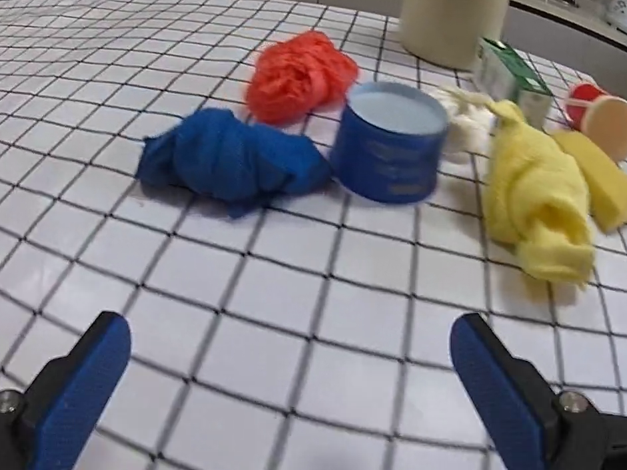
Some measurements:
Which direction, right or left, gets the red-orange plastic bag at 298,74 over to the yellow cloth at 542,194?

right

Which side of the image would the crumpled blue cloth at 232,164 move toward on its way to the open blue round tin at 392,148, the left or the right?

right

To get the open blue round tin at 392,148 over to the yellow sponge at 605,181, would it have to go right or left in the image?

right

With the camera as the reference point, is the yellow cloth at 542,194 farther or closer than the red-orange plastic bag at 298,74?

closer

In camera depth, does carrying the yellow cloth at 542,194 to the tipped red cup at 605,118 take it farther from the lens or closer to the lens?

farther

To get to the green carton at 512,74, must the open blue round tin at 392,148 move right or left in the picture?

right

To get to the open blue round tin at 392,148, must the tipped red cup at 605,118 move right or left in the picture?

left

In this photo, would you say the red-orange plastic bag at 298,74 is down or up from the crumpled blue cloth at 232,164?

up

